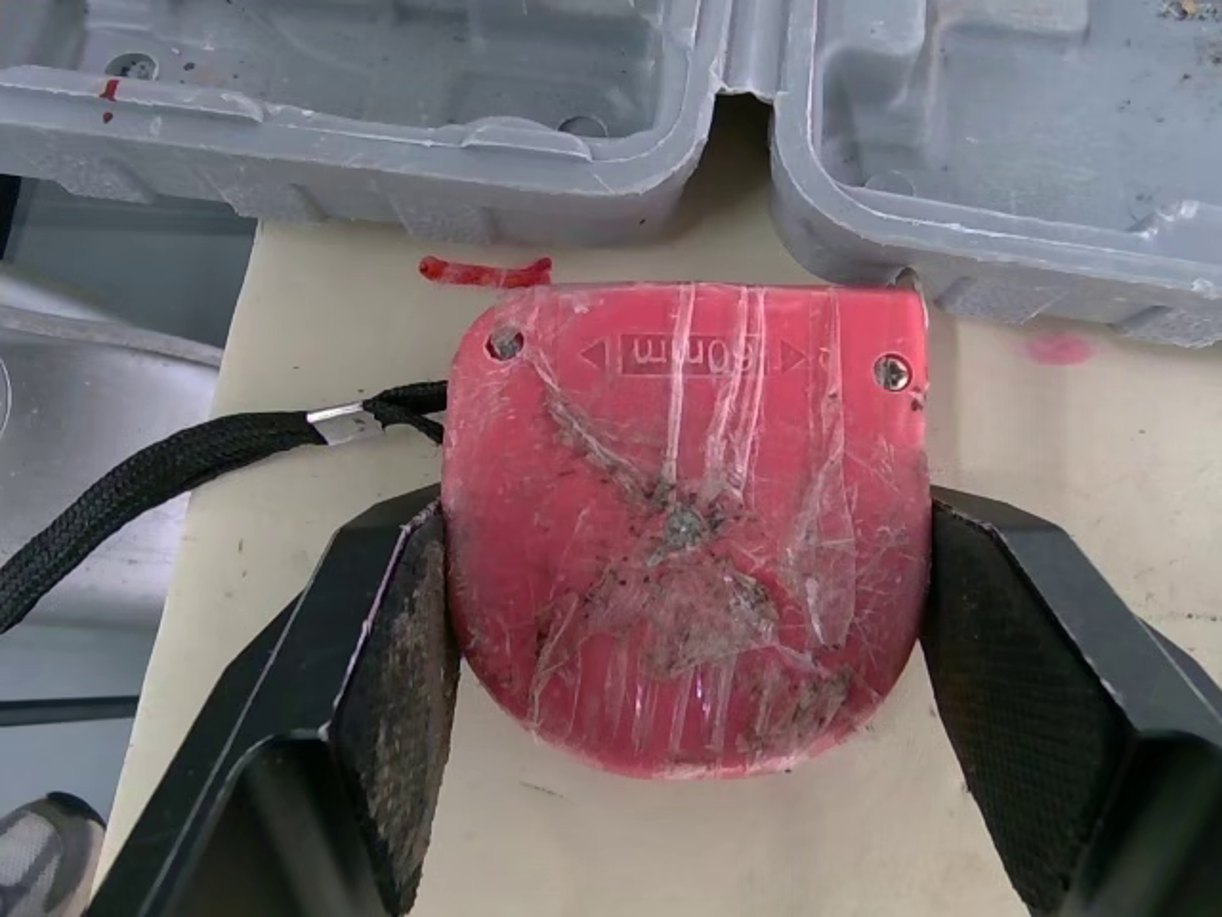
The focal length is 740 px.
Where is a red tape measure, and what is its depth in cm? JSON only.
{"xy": [688, 518], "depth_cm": 8.6}
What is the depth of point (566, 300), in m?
0.091
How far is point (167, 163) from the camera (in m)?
0.096
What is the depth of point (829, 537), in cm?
8.6
